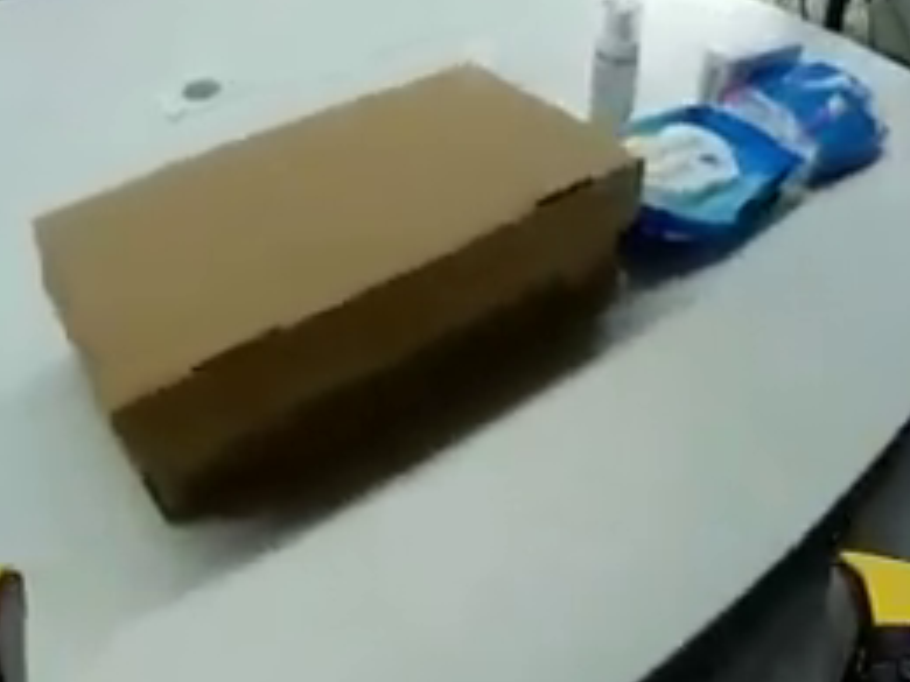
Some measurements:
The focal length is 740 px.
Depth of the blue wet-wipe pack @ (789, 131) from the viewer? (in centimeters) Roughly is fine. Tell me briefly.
The depth of the blue wet-wipe pack @ (789, 131) is 53 cm.
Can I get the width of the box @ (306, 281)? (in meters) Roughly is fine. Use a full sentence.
The real-world width of the box @ (306, 281) is close to 0.17 m.
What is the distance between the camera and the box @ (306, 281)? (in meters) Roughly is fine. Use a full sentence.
The camera sees the box @ (306, 281) at a depth of 0.32 m.
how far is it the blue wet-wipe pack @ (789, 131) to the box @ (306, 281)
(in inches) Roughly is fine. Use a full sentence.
The direct distance between the blue wet-wipe pack @ (789, 131) and the box @ (306, 281) works out to 16 in.
